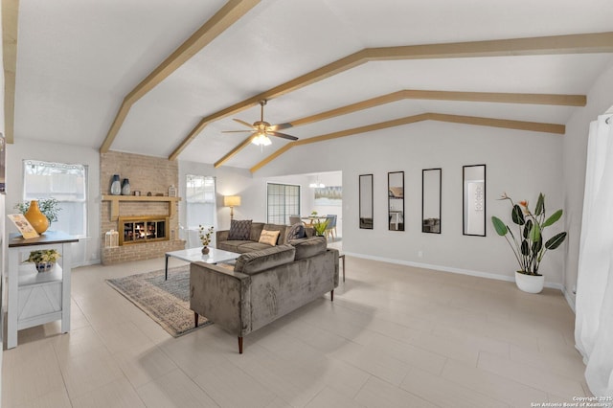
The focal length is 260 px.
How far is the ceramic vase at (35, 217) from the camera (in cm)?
295.7
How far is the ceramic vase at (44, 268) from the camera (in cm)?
286.3
